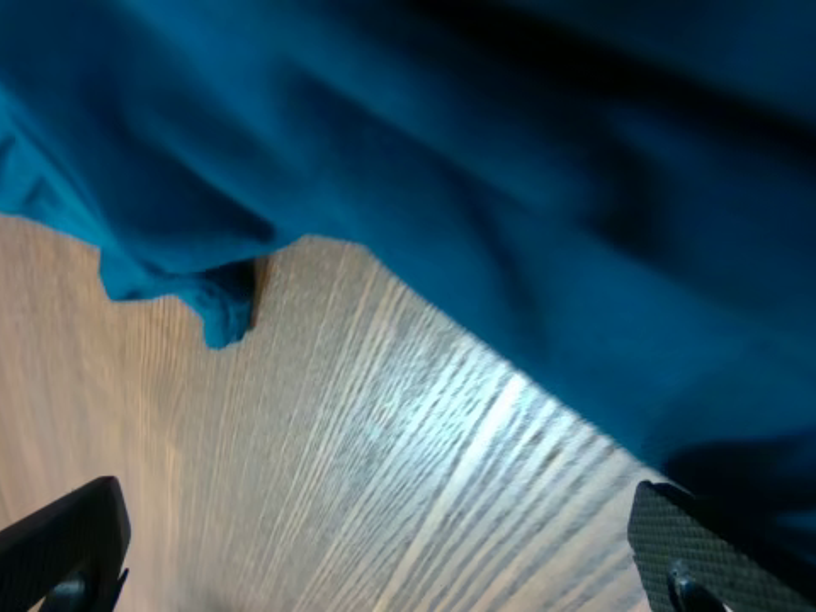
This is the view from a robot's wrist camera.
Input: What left-right shift would put the TCP in line with the blue garment located at <628, 170>?
Output: The left-right offset of the blue garment located at <628, 170> with respect to the end effector is 1.5 inches right.
Input: The blue garment located at <628, 170> — depth?
Output: Measured from the camera, the blue garment located at <628, 170> is 3.4 inches away.
